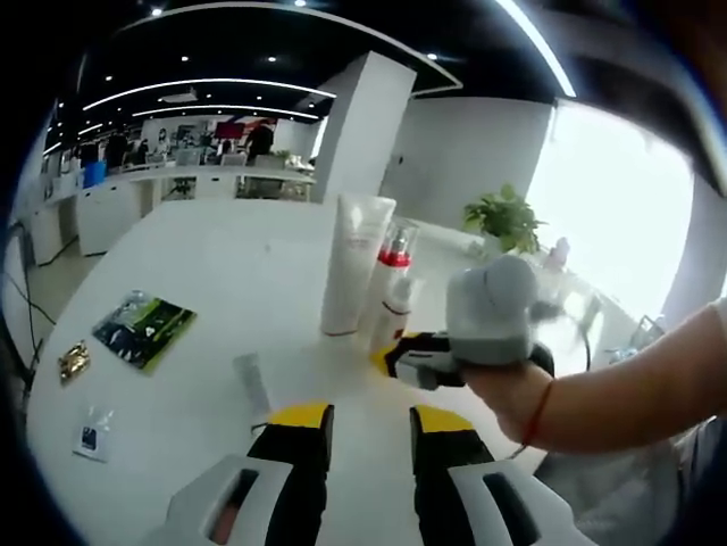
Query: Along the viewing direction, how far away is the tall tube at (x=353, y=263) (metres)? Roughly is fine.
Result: 0.2
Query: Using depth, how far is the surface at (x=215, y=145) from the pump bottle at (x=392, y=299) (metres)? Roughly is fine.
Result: 4.7
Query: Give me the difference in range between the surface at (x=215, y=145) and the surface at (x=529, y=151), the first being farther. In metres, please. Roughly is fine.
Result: 1.2
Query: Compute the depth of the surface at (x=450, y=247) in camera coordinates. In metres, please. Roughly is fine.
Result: 1.0
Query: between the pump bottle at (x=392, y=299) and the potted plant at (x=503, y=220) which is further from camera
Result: potted plant
